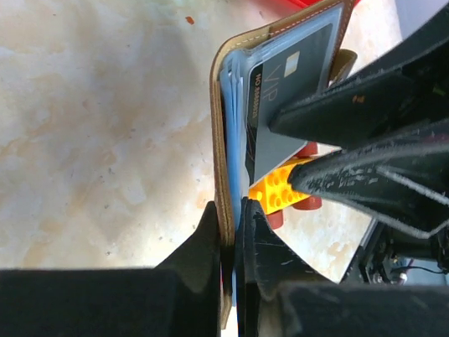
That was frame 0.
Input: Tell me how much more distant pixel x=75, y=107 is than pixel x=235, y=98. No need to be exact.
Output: Close to 2 inches.
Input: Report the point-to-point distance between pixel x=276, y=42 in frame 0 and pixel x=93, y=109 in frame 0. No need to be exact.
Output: Looks like 4 inches.
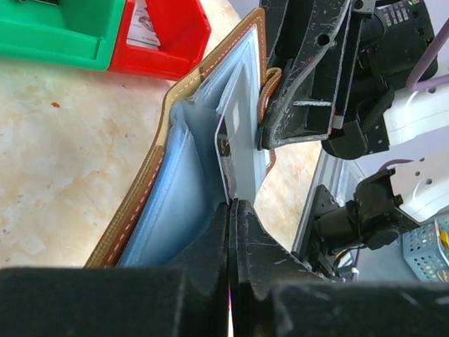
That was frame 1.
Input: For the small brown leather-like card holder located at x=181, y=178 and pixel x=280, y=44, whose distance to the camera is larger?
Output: Looks like pixel x=280, y=44.
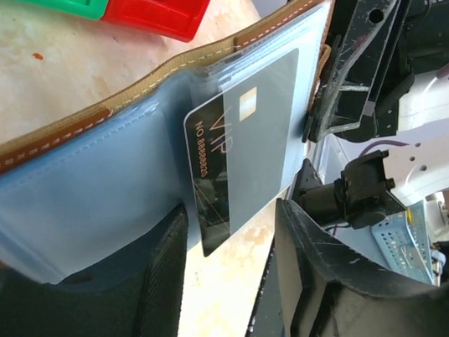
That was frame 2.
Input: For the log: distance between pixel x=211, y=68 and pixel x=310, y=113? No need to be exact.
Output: Close to 3 inches.
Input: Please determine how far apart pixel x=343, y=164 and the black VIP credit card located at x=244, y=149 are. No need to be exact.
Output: It comes to 28 inches.
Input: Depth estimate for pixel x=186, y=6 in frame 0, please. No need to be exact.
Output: Looks like 10 inches.
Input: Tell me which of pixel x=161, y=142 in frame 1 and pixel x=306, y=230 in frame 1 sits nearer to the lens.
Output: Pretty sure it's pixel x=161, y=142 in frame 1.
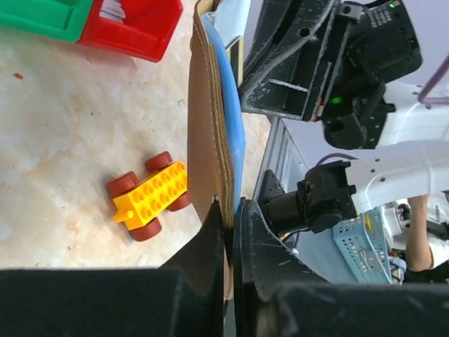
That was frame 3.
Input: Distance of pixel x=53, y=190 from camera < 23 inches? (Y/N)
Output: Y
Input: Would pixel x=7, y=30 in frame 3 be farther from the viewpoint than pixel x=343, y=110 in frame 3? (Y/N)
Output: N
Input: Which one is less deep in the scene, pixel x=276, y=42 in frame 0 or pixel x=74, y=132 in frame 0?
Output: pixel x=276, y=42 in frame 0
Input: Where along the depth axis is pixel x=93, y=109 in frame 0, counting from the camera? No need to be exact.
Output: I'd estimate 8 inches.
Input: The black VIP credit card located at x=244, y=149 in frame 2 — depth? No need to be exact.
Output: Depth: 5 inches.
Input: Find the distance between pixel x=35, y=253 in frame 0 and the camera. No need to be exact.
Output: Depth: 7 inches.
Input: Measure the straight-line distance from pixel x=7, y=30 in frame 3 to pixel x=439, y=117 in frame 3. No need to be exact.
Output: About 17 inches.
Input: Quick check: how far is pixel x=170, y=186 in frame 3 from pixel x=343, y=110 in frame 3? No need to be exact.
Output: They're about 8 inches apart.
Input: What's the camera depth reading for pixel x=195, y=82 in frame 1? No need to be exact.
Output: Maybe 5 inches.
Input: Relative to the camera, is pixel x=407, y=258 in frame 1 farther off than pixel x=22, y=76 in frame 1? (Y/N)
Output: Y
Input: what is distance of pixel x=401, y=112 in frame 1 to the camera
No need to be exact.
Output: About 13 inches from the camera.
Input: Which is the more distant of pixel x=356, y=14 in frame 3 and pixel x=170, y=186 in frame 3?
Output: I think pixel x=170, y=186 in frame 3.
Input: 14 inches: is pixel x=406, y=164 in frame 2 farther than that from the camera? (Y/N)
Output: Y
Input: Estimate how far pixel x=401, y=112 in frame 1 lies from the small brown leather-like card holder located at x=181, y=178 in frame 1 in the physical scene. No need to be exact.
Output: My estimate is 12 inches.
